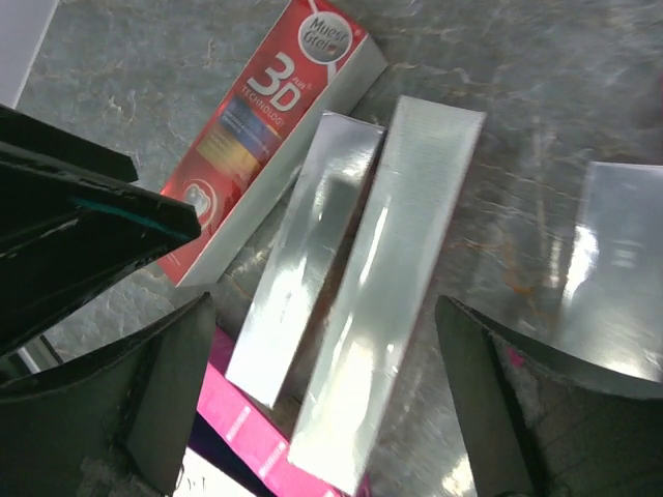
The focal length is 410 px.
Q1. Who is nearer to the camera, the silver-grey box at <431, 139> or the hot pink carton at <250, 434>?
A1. The silver-grey box.

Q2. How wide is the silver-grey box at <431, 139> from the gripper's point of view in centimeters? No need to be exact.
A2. 4 cm.

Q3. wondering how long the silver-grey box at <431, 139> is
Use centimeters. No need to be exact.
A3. 19 cm.

